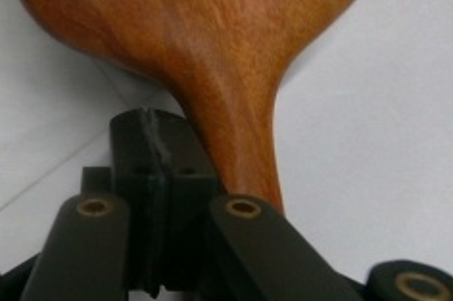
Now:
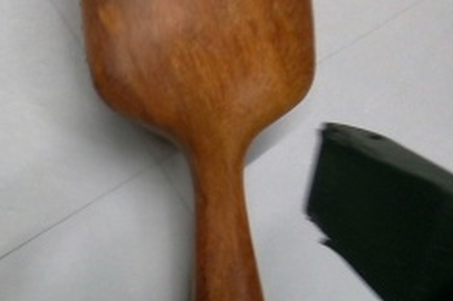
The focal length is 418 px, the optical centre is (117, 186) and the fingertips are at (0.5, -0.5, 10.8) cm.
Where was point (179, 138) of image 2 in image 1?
[172, 79]
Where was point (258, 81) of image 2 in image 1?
out of view
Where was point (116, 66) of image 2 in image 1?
out of view
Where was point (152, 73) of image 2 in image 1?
out of view
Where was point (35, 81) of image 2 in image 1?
out of view
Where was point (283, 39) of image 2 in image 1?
out of view
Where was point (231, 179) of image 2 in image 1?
[256, 138]
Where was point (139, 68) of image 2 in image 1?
out of view
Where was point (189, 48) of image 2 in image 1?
out of view
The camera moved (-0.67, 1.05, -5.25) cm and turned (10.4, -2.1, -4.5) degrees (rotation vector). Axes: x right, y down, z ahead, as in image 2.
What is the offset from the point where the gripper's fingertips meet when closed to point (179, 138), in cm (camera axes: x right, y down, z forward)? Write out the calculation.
Match in image 1: (172, 79)
Lens distortion: small
Without the rotation = (172, 79) rotated by (-10.4, 2.1, 4.5) degrees = (191, 162)
Shift in y = 162 − 138 = 24 px
Pixels from centre = 162 − 186 = -24 px
Depth = (focal length × move down − pixels from centre × move ahead) ÷ shift = (418 × 1.05 − (-24) × (-5.25)) ÷ 24 = (438.9 − 126) ÷ 24 = 312.9 ÷ 24 = 13.0 cm
Right of the camera = (x − centre x) × depth ÷ focal length = (179 − 117) × 13.0 ÷ 418 = 1.9 cm
Down from the camera = (y − centre y) × depth ÷ focal length = (138 − 186) × 13.0 ÷ 418 = -1.5 cm
From the fingertips = (right, down, depth) − fingertips = (1.9, -1.5, 13.0) − (0.5, -0.5, 10.8) = (1.4, -1.0, 2.2) cm
If I closed now, would that point be between the fingertips? no
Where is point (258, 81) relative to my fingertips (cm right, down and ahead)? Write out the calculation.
Match in image 1: out of view, so can't triangulate
Estimated depth ≈ 13.3 cm
Right of the camera = (x − centre x) × depth ÷ focal length = (258 − 117) × 13.3 ÷ 418 = 4.5 cm
Down from the camera = (y − centre y) × depth ÷ focal length = (81 − 186) × 13.3 ÷ 418 = -3.3 cm
From the fingertips = (right, down, depth) − fingertips = (4.5, -3.3, 13.3) − (0.5, -0.5, 10.8) = (4.0, -2.8, 2.5) cm
If I closed now, would that point be between the fingertips? no
